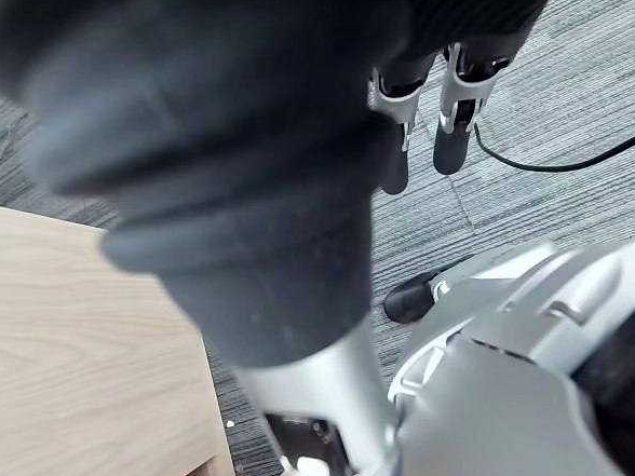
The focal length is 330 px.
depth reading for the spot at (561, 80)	21.9 inches.
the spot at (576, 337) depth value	3.9 inches.
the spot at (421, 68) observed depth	4.5 inches.
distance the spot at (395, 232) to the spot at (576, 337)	19.6 inches.
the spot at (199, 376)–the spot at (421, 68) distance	27.4 inches.
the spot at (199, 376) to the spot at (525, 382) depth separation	21.9 inches.
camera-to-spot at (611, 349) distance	3.7 inches.
